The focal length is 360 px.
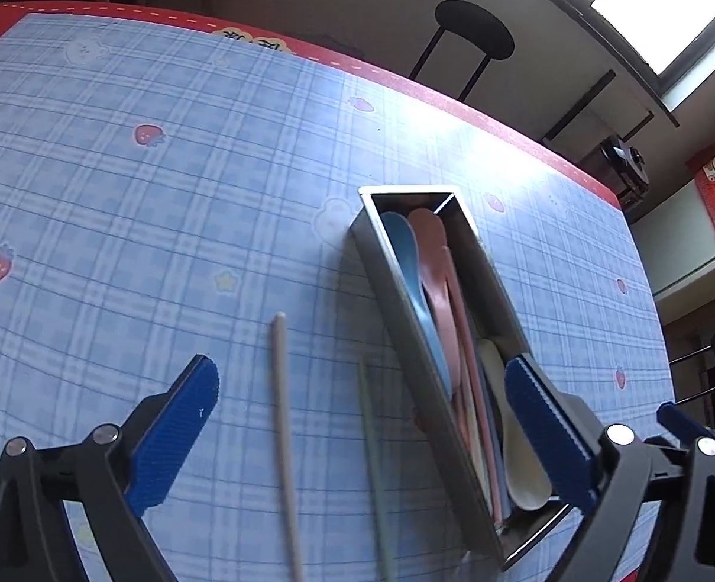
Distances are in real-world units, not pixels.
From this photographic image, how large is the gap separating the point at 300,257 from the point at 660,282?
6.252ft

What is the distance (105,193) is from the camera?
211 mm

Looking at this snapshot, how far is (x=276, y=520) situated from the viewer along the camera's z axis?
180 mm

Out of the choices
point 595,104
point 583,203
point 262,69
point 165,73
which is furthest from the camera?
point 595,104

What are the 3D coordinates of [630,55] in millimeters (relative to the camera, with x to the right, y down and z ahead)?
(1145, -944, 960)

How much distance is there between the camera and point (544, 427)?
8.2cm

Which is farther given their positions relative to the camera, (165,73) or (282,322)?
(165,73)

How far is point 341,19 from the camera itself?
894 millimetres

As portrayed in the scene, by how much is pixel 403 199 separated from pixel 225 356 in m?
0.173

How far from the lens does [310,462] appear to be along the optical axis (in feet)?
0.667

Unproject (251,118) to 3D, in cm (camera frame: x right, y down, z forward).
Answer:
(-9.6, -15.2, 29.2)

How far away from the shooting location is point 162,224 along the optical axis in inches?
8.79

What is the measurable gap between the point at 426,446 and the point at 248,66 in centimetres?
38.7

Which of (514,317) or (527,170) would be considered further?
(527,170)

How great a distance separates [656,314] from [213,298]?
2.118 feet

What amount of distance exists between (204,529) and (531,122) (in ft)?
5.111

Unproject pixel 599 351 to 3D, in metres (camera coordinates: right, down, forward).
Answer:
(0.282, 0.077, 0.359)

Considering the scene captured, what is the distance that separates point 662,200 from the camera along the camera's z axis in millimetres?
1557

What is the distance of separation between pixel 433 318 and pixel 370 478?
0.394 ft

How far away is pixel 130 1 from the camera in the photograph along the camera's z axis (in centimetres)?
56.3

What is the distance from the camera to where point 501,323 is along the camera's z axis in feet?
0.883

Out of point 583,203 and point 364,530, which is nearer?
point 364,530

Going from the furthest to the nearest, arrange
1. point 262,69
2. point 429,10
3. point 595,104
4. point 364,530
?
point 595,104 > point 429,10 > point 262,69 > point 364,530
